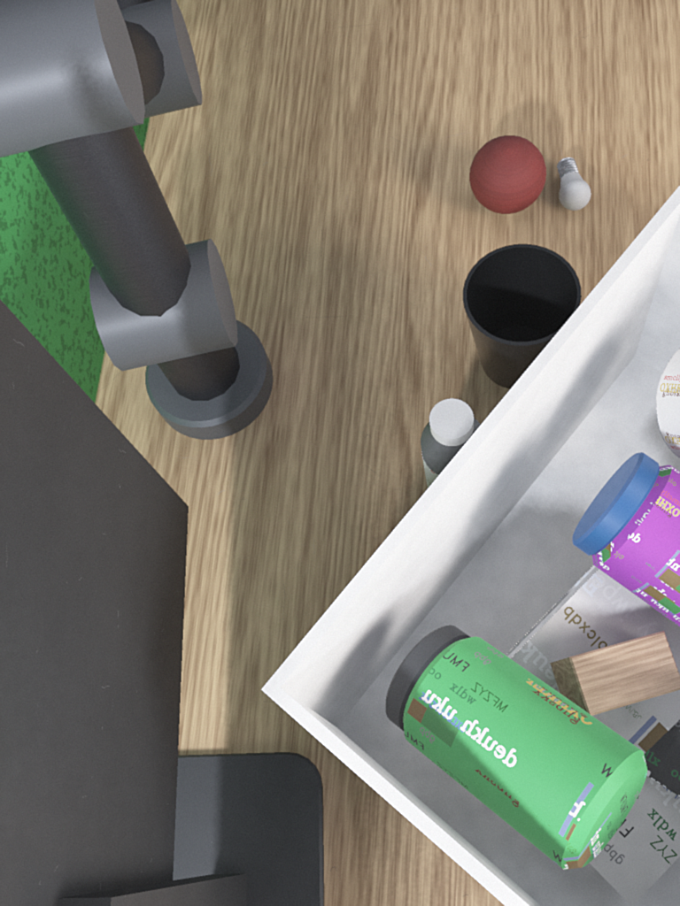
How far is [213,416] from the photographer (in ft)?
2.60

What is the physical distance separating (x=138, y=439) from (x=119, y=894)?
1.444 ft

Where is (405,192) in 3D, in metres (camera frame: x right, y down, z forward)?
(0.061, -0.242, 0.890)

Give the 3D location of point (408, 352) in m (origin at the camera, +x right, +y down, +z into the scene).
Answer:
(0.059, -0.087, 0.829)

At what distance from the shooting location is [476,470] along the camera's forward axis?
584 millimetres

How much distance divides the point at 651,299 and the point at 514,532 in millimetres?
204

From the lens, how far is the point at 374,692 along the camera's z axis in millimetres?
724

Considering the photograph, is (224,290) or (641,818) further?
(224,290)

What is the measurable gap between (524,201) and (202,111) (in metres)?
0.35

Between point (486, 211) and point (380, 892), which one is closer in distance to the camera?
point (380, 892)

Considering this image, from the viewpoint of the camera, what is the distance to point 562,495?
76.0 cm

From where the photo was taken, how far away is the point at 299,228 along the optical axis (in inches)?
35.09

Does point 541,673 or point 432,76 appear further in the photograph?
point 432,76

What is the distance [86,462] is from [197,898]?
0.27 metres

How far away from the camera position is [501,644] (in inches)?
28.51

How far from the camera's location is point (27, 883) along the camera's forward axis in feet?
1.35

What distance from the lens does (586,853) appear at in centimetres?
51.8
